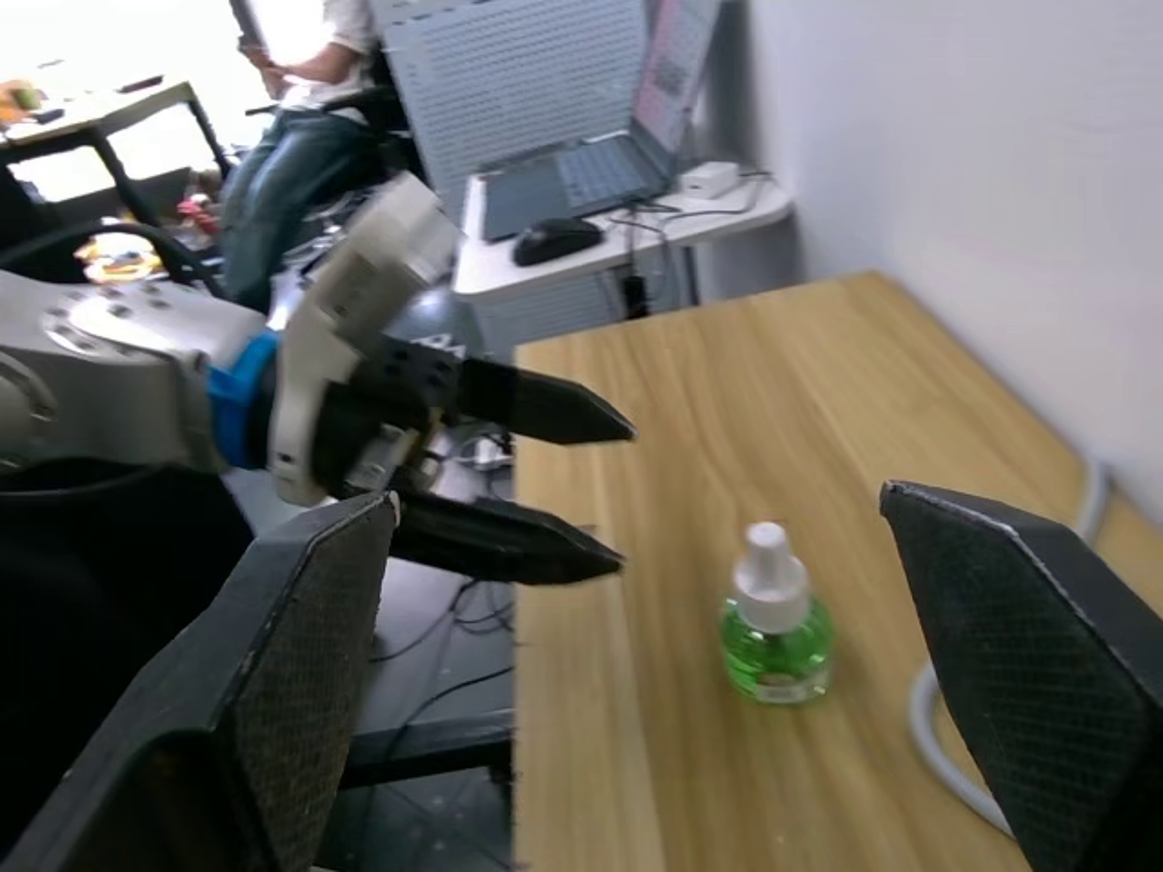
How long is the small white cap at pixel (773, 582) please? (Unit: m) Round it. Tell me briefly.
Answer:
Looks like 0.04m.
How much jaw opening does the green bottle at pixel (773, 625) require? (Unit: m) Round it. Tell me briefly.
Answer:
Somewhere near 0.04m.
The small white cap at pixel (773, 582): how wide? (Unit: m) Round it. Tell me briefly.
Answer:
The small white cap at pixel (773, 582): about 0.03m.
Distance of the green bottle at pixel (773, 625) from the lens? (Unit: m) Round it. Tell me briefly.
Answer:
Estimated at 0.28m.
